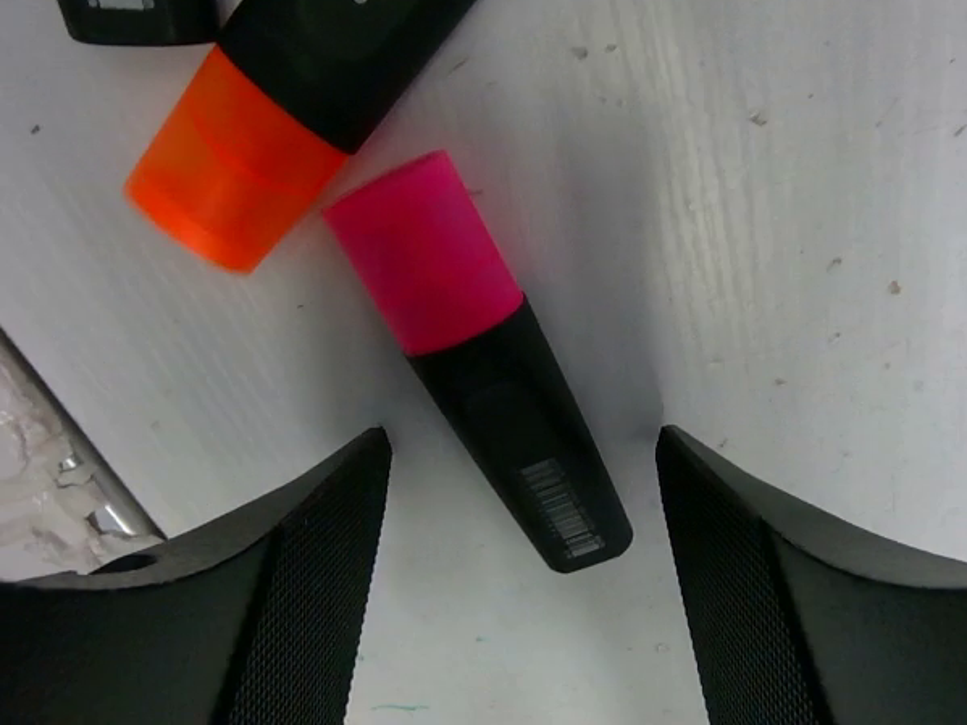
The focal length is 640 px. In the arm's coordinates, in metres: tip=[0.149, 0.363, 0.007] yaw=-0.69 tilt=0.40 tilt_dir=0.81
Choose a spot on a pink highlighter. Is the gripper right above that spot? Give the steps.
Pink highlighter: at (480, 373)
Spot straight below the gripper: (523, 423)
Error right in the picture ≈ -0.009 m
Error up in the picture ≈ 0.022 m
Picture right, in the arm's axes = (cos(yaw), sin(yaw)) = (cos(-0.69), sin(-0.69)) = (0.771, -0.637)
Picture up, in the arm's axes = (-sin(yaw), cos(yaw)) = (0.637, 0.771)
Move = error right · picture right + error up · picture up = -0.009 · (0.771, -0.637) + 0.022 · (0.637, 0.771) = (0.007, 0.023) m
Target = tip + move = (0.149, 0.363) + (0.007, 0.023) = (0.156, 0.386) m
Distance to move = √(0.007² + 0.023²) = 0.024 m
Lined up (within 0.02 m)? 0.024 ≥ 0.02, so no
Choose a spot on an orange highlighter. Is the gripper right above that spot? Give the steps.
Orange highlighter: at (299, 104)
Spot straight below the gripper: (523, 423)
Error right in the picture ≈ -0.036 m
Error up in the picture ≈ 0.072 m
Picture right, in the arm's axes = (cos(yaw), sin(yaw)) = (cos(-0.69), sin(-0.69)) = (0.771, -0.637)
Picture up, in the arm's axes = (-sin(yaw), cos(yaw)) = (0.637, 0.771)
Move = error right · picture right + error up · picture up = -0.036 · (0.771, -0.637) + 0.072 · (0.637, 0.771) = (0.018, 0.078) m
Target = tip + move = (0.149, 0.363) + (0.018, 0.078) = (0.167, 0.441) m
Distance to move = √(0.018² + 0.078²) = 0.080 m
Lined up (within 0.02 m)? 0.080 ≥ 0.02, so no
